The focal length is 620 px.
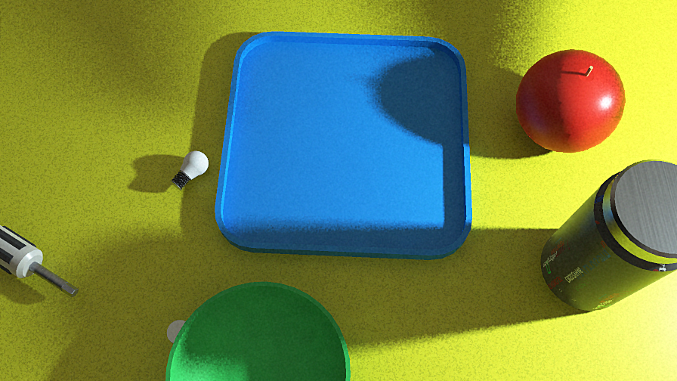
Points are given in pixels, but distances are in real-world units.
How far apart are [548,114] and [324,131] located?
0.593ft

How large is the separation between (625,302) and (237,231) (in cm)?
30.4

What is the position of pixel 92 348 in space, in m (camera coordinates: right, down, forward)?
(-0.183, 0.118, 0.459)

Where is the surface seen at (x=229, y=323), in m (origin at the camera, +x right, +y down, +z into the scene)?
(-0.080, 0.098, 0.455)

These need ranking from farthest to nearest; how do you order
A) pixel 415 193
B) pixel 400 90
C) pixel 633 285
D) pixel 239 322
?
pixel 400 90 > pixel 415 193 > pixel 239 322 > pixel 633 285

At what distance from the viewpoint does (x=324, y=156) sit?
518 mm

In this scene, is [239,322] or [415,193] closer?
[239,322]

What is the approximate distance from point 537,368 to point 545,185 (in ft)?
0.486

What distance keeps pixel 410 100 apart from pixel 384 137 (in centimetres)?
4.4

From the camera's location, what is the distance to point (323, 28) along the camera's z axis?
22.54 inches

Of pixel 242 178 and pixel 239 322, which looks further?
pixel 242 178

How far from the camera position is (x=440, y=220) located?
1.625 ft

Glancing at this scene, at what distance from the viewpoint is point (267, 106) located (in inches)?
21.13

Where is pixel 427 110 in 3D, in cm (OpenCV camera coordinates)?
(7.7, -6.9, 53.5)

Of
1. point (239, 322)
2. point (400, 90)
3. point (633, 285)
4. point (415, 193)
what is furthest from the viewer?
point (400, 90)

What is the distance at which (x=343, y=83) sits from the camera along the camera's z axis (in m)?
0.546

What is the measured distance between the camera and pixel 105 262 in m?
0.485

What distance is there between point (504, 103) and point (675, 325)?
0.725ft

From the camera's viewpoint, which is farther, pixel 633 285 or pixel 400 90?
pixel 400 90

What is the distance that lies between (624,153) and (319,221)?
0.263m

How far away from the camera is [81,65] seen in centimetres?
55.7

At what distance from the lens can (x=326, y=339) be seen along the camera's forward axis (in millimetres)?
445

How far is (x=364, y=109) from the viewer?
53.5cm
